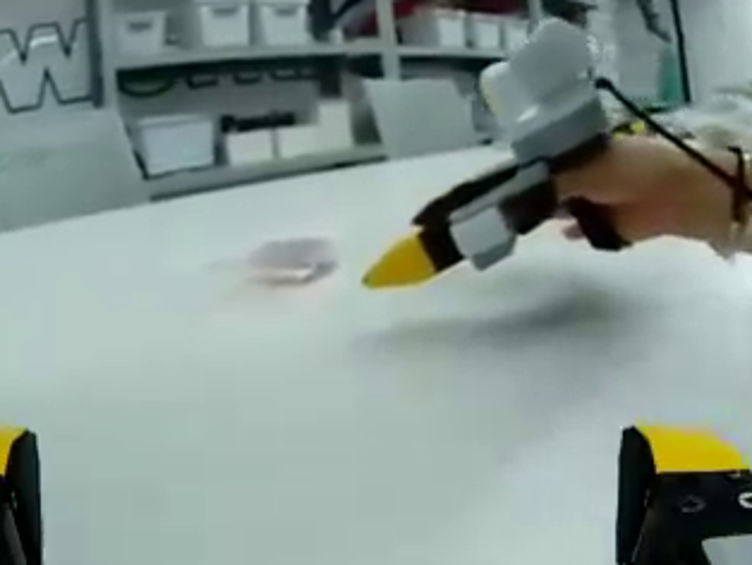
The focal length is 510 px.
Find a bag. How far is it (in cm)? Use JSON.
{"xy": [293, 262], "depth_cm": 46.6}
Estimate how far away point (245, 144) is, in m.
1.934
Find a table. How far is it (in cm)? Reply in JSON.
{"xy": [271, 432], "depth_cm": 20.4}
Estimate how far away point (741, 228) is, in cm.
22.5
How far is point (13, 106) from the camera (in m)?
1.792
